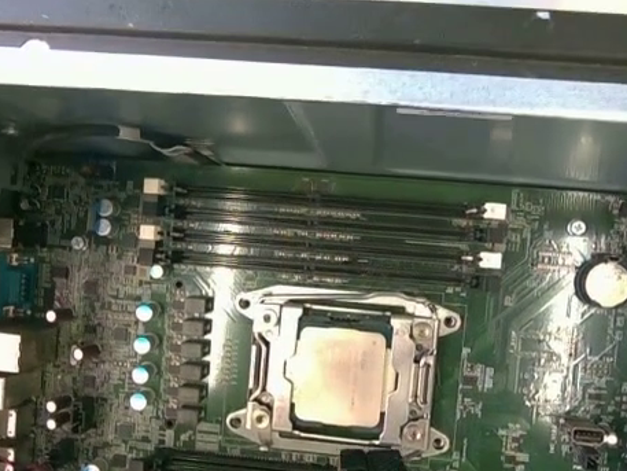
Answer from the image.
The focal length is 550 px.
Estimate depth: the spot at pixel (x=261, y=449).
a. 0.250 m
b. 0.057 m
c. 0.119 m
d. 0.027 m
a.
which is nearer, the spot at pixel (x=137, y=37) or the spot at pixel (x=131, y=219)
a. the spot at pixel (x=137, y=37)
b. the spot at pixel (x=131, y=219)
a.
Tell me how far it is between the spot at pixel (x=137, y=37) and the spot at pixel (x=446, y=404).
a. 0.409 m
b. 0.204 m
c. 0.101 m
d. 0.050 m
b.
